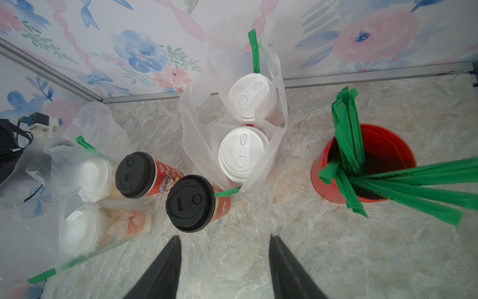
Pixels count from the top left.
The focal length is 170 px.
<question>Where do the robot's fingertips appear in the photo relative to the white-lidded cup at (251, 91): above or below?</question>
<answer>below</answer>
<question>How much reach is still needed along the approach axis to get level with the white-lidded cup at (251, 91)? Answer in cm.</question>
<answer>24.0 cm</answer>
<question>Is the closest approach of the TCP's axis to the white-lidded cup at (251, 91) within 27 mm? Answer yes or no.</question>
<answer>no</answer>
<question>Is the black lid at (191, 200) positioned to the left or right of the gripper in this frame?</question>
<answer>left</answer>
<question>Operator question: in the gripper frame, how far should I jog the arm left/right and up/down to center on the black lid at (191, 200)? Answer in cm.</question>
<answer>left 6.2 cm and down 10.4 cm</answer>
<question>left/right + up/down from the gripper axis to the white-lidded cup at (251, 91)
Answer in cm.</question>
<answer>right 3.7 cm and up 4.2 cm</answer>
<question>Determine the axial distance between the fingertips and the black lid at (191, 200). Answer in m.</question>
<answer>0.147 m</answer>
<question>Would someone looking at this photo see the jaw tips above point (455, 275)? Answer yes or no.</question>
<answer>yes</answer>
